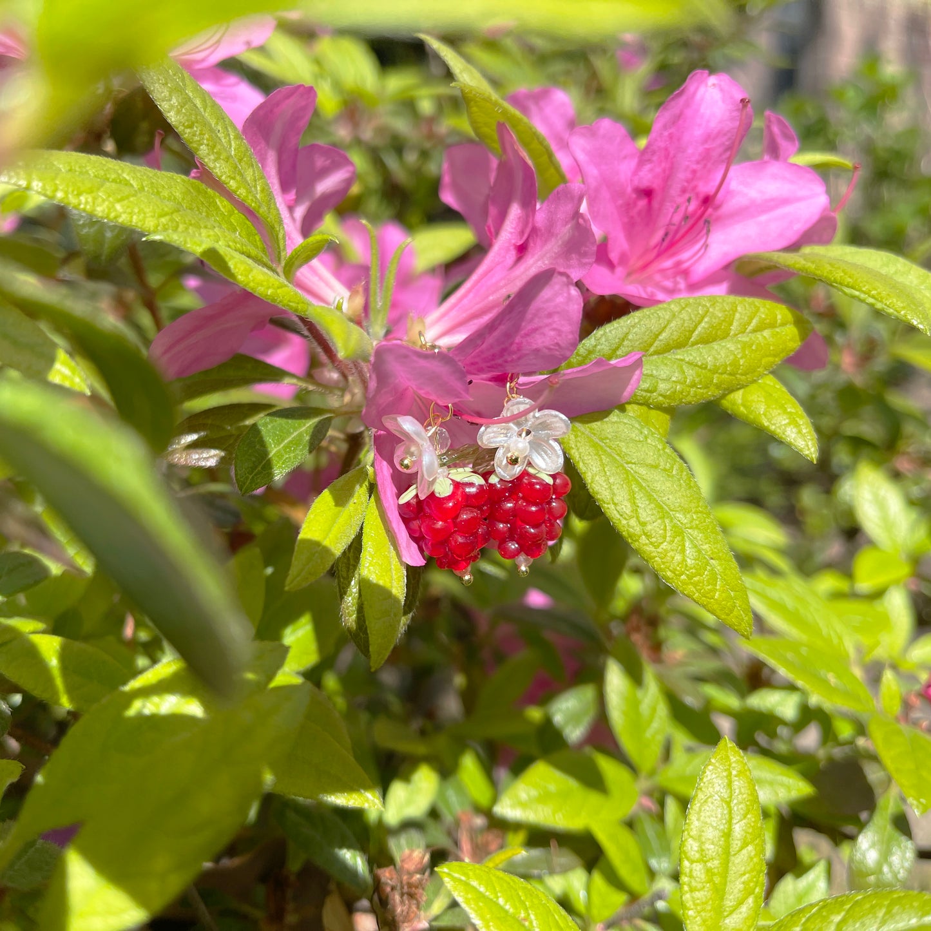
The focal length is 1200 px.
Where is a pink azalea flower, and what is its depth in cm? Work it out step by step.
Pixel: (496, 330)
Opposite edges: (388, 520), (582, 192)
Apparent size = sqrt((582 - 388)^2 + (520 - 192)^2) = 381 px
Actual size: about 6.0 cm
Distance from the camera = focal length * actual size / apparent size = 1200 * 6.0 / 381 = 18.9 cm
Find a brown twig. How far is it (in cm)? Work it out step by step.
Pixel: (145, 287)
Opposite edges: (129, 243), (160, 330)
Apparent size = sqrt((160 - 129)^2 + (330 - 243)^2) = 92 px
Actual size: about 2.0 cm
Distance from the camera = focal length * actual size / apparent size = 1200 * 2.0 / 92 = 26.1 cm
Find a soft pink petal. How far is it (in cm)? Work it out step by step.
Pixel: (688, 153)
Opposite edges: (640, 253), (725, 75)
Apparent size = sqrt((725 - 640)^2 + (253 - 75)^2) = 197 px
Actual size: about 3.5 cm
Distance from the camera = focal length * actual size / apparent size = 1200 * 3.5 / 197 = 21.3 cm
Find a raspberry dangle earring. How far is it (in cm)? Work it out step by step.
Pixel: (525, 478)
Opposite edges: (512, 375), (525, 575)
Apparent size = sqrt((525 - 512)^2 + (575 - 375)^2) = 200 px
Actual size: about 3.1 cm
Distance from the camera = focal length * actual size / apparent size = 1200 * 3.1 / 200 = 18.6 cm
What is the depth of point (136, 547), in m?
0.116
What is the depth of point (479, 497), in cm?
18.7
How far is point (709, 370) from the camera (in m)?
0.196
